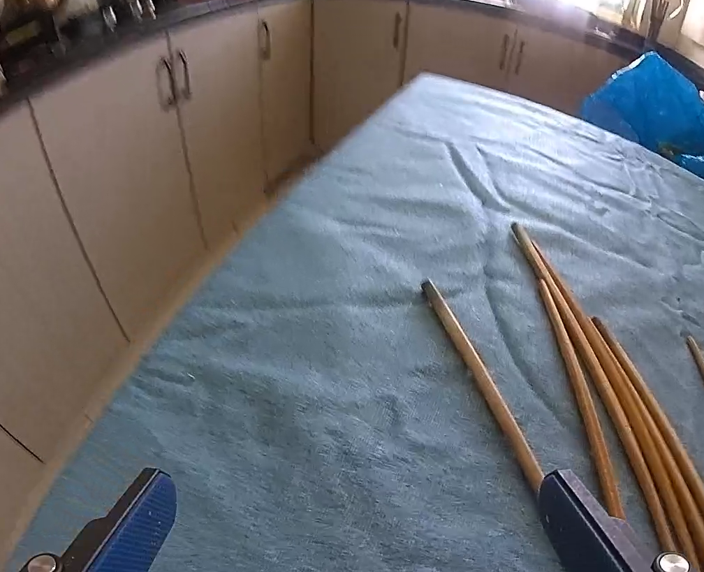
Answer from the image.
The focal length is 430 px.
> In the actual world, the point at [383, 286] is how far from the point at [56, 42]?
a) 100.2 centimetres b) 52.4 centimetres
a)
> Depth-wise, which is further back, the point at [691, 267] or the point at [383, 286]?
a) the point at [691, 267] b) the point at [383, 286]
a)
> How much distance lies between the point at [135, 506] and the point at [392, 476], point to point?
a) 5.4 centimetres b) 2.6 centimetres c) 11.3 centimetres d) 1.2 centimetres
c)
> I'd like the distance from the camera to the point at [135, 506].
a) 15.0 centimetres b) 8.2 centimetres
b)
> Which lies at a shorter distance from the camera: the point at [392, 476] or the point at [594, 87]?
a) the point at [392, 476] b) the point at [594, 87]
a)
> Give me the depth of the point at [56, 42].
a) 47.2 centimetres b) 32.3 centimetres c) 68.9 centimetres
c)
